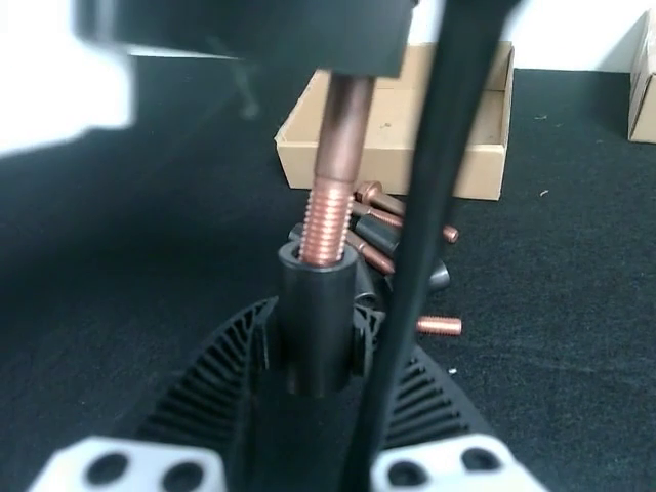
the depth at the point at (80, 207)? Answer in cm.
37.0
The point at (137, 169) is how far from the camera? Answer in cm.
39.4
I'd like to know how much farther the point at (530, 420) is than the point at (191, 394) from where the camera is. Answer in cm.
11.2
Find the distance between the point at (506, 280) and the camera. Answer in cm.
25.1
